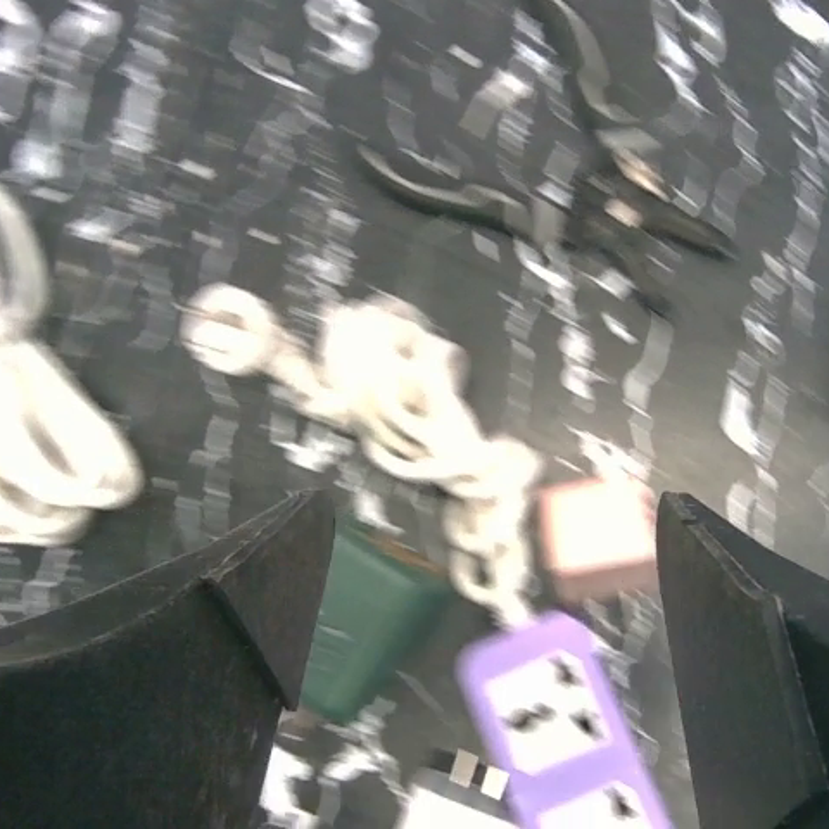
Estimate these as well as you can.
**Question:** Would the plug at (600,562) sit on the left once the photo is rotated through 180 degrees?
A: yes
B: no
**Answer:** A: yes

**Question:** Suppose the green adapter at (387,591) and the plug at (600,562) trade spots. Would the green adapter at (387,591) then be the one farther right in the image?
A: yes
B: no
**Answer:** A: yes

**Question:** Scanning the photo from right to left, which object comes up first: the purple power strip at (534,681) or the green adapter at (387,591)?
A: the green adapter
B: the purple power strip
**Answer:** B: the purple power strip

